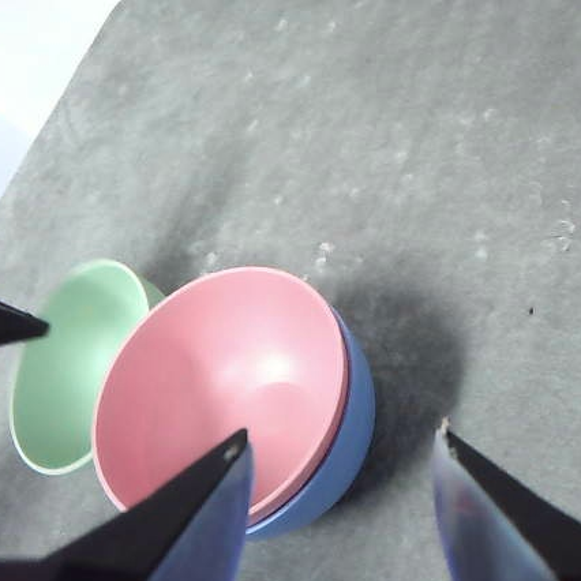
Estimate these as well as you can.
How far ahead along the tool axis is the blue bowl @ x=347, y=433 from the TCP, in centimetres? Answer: 15.3
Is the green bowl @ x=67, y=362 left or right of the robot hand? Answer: left
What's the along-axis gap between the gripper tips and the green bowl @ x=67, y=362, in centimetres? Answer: 32.3
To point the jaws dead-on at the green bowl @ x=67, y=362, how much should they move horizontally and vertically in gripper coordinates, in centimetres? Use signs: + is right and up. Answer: [-21.4, -12.8]
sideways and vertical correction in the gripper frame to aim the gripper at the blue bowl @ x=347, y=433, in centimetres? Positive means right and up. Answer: [+0.2, -9.0]
